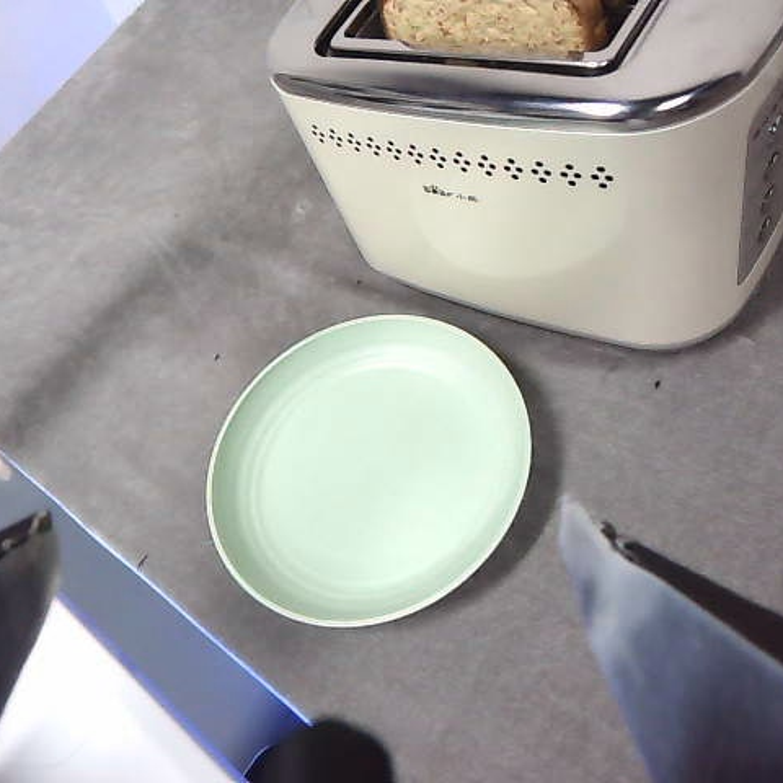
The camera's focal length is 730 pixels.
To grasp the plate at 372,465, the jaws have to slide right.
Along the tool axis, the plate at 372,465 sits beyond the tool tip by 28.2 centimeters.
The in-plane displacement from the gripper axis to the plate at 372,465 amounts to 3.4 centimeters right and 13.2 centimeters down.
